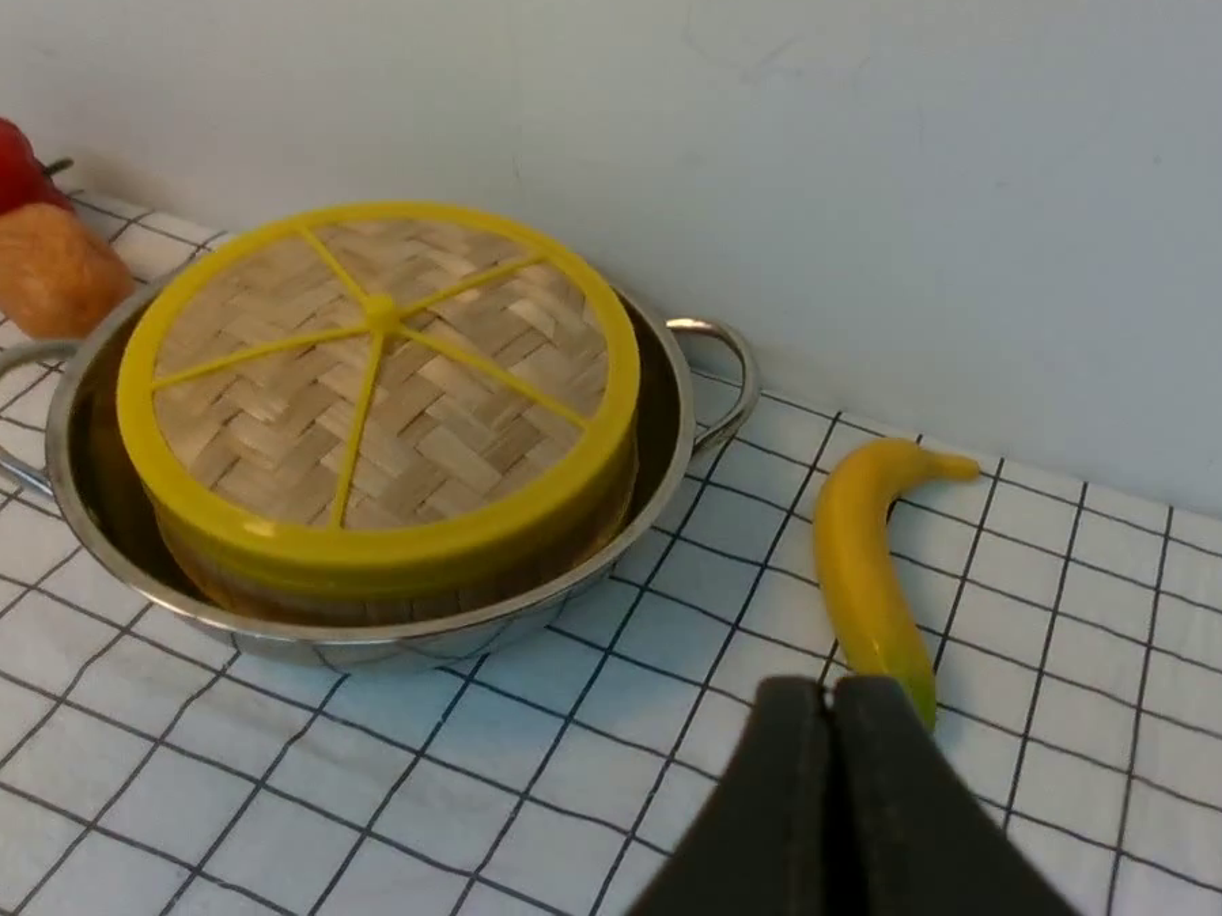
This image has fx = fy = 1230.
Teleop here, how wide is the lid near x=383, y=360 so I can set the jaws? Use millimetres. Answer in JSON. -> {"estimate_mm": 219}
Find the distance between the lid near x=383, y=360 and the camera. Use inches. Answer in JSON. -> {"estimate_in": 20.9}
